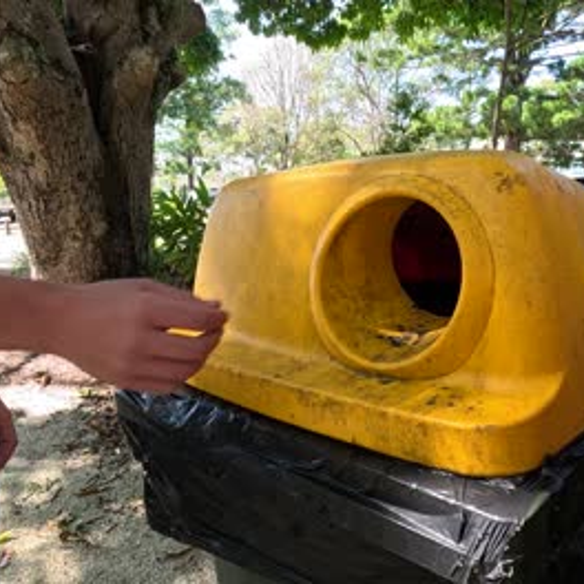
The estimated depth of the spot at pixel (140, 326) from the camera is 667 millimetres.
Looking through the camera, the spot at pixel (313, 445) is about 1007 millimetres away.
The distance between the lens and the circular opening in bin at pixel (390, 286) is 1212 millimetres.
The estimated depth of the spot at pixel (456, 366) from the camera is 1005 millimetres.
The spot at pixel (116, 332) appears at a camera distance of 664 millimetres.
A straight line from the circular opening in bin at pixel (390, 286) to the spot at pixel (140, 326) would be 598 millimetres long.
